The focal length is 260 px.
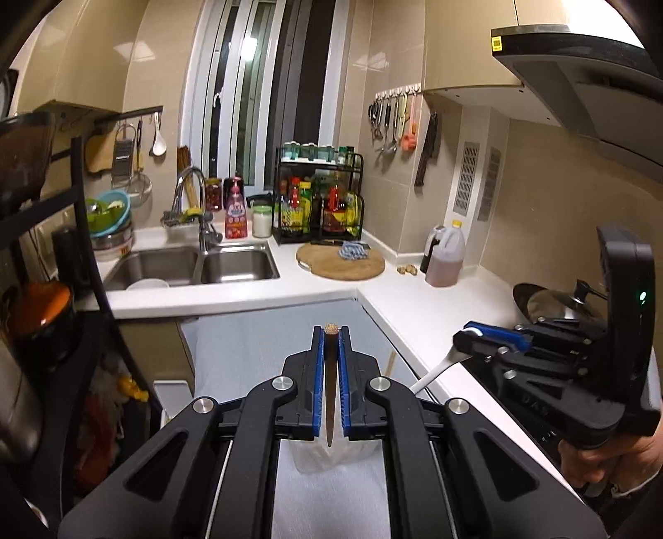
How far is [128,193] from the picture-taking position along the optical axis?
0.872 meters

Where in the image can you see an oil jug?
(446,259)

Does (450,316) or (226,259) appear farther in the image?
(226,259)

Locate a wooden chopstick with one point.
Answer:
(330, 386)

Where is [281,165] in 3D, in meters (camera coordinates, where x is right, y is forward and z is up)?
(-0.217, 1.017, 0.446)

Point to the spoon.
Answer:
(435, 371)

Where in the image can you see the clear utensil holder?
(332, 460)

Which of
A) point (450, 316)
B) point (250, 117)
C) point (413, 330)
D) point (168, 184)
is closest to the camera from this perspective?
point (413, 330)

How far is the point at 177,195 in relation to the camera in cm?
73.0

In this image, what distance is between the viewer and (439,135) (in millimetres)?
804

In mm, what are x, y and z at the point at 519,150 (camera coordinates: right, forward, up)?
(731, 712, 463)

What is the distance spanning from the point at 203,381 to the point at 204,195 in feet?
2.824

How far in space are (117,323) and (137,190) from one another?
66.6 centimetres

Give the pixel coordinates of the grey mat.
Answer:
(257,348)

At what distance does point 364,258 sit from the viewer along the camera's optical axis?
3.326ft

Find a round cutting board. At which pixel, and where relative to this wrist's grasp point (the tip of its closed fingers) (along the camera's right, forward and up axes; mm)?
[342,261], offset (40, 838, 64)

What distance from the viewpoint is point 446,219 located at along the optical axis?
984mm

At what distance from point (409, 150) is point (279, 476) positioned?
1.010 metres

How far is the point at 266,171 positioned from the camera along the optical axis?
118.8 cm

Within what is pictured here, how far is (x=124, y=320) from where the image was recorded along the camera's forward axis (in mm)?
585

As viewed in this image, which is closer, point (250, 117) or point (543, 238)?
point (543, 238)

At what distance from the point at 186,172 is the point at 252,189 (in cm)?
47.7

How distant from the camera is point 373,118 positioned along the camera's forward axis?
101.1 cm
